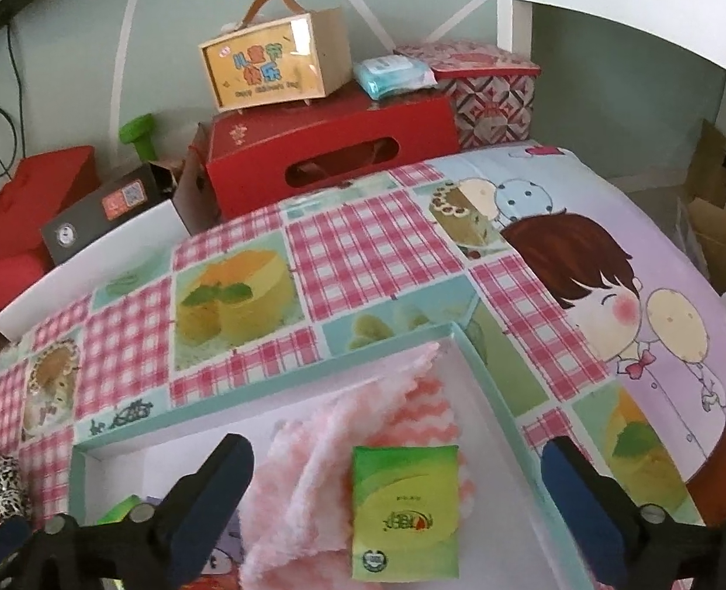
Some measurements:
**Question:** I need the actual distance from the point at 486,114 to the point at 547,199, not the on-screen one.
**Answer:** ~29.2 cm.

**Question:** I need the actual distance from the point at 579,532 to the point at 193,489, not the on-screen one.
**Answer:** ~9.8 cm.

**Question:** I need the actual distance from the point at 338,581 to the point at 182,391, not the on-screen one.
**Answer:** ~17.2 cm.

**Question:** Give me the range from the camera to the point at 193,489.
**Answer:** ~7.1 cm.

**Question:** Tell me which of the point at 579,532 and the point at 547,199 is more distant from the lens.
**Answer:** The point at 547,199.

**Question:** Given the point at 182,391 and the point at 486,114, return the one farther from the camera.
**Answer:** The point at 486,114.

